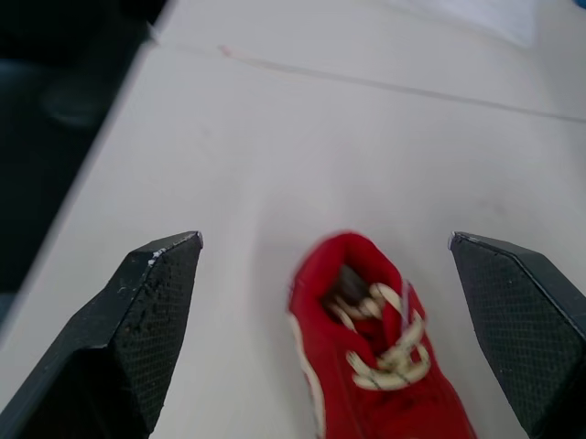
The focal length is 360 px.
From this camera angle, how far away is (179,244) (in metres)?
0.083

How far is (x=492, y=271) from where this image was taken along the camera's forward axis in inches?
3.19

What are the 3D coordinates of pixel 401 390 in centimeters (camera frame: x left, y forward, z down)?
(-4.6, 15.7, 7.6)

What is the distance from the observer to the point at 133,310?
0.062m

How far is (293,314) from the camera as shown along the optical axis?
182 millimetres

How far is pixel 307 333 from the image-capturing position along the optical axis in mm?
170

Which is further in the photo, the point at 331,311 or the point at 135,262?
the point at 331,311

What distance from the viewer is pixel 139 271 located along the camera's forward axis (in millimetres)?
68

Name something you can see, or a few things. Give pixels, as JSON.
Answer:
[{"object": "table", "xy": [275, 137]}]

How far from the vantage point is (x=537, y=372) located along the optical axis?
0.066m

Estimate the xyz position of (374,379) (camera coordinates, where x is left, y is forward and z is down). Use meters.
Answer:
(-0.034, 0.154, 0.069)

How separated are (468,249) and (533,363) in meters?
0.031

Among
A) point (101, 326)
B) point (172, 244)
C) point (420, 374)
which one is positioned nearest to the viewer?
point (101, 326)

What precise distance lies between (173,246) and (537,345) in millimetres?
76

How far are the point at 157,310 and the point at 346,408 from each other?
0.387 ft

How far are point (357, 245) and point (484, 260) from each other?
101 millimetres

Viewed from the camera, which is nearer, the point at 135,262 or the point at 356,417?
the point at 135,262

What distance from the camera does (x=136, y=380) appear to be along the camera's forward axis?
0.202 feet
